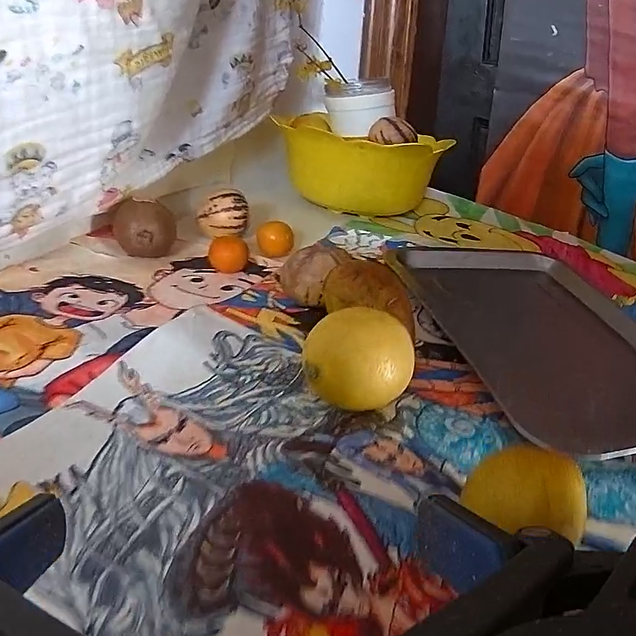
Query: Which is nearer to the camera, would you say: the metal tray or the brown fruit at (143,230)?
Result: the metal tray
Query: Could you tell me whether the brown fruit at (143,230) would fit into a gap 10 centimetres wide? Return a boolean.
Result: true
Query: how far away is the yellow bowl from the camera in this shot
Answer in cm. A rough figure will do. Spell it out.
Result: fifty-six centimetres
